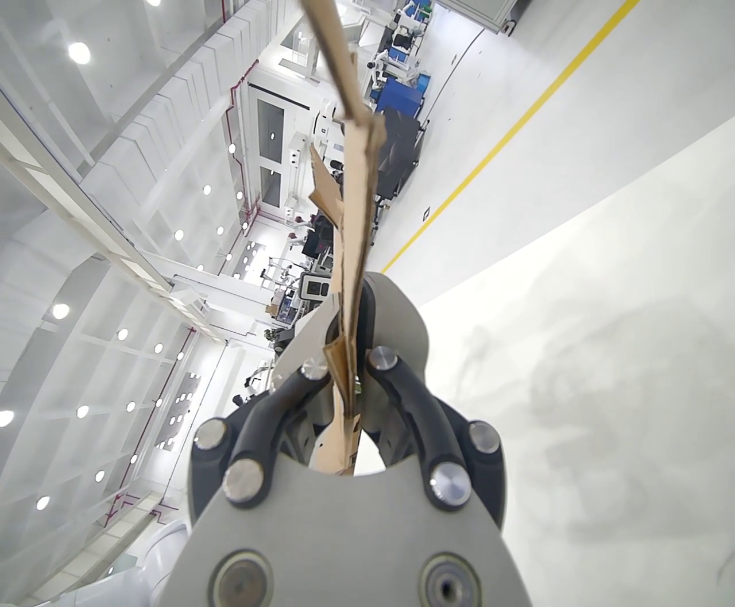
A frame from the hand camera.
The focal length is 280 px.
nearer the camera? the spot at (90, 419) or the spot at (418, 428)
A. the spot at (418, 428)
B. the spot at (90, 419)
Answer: A
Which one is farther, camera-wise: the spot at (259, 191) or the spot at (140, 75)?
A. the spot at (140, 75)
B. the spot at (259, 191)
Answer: B
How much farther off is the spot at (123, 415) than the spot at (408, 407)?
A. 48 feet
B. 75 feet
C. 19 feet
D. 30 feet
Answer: C
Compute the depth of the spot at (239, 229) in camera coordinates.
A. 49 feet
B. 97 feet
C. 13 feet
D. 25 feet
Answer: D
